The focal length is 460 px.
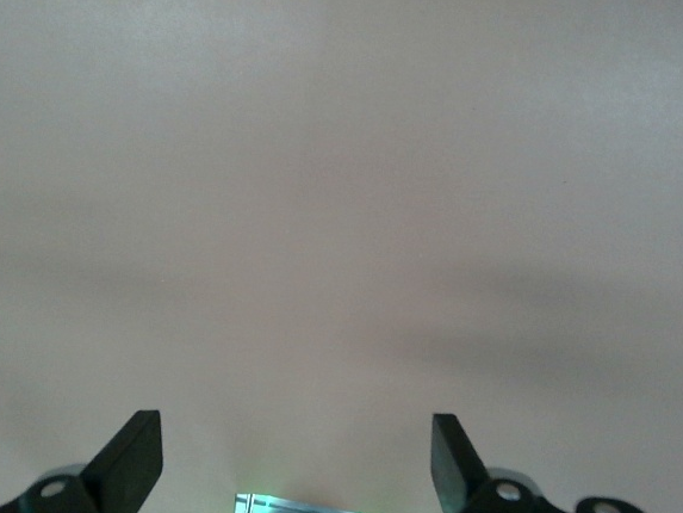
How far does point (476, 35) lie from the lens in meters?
0.476

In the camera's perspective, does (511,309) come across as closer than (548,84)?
No

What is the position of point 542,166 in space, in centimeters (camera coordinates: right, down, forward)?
(22.0, -9.9, 50.8)

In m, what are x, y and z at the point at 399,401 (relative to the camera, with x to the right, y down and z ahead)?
(0.075, 0.186, 0.595)

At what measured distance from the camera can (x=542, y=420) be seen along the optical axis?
0.590 metres

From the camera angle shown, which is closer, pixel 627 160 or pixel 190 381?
pixel 627 160

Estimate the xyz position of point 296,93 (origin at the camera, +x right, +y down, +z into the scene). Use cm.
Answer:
(-5.0, -17.7, 50.0)

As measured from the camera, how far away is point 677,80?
18.84 inches

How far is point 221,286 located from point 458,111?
342 millimetres

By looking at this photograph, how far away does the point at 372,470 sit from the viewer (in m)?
0.626

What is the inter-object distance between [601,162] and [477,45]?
18.5 centimetres

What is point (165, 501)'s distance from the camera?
66.0 centimetres

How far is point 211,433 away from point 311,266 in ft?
0.916

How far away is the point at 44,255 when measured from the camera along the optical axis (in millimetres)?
566

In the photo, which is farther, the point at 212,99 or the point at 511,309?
the point at 511,309

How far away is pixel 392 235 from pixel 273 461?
0.354 meters

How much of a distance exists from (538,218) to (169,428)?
54.6 centimetres

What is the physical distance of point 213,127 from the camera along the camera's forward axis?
0.514 meters

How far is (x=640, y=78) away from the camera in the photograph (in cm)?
48.0

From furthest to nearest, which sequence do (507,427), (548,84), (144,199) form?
(507,427), (144,199), (548,84)

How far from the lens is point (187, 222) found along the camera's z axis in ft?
1.789

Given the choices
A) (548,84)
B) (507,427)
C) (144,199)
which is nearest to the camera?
(548,84)

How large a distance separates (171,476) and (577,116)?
0.694 metres
